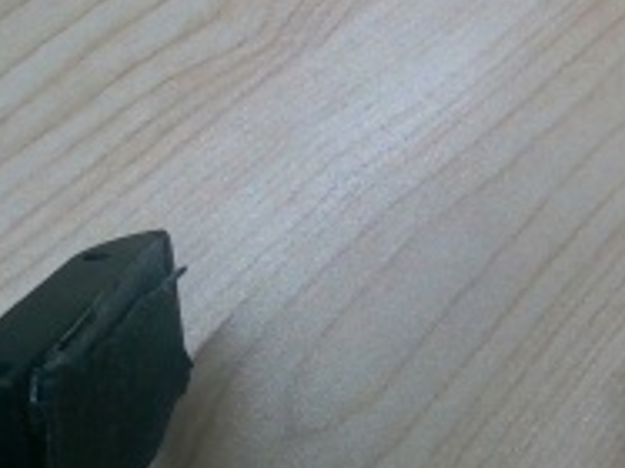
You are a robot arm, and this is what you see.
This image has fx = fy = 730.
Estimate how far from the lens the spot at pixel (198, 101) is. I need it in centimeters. 13 centimeters
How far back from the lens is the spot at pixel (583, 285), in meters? 0.10 meters
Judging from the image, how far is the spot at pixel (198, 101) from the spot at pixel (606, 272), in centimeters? 7 centimeters
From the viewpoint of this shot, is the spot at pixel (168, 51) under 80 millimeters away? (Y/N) N
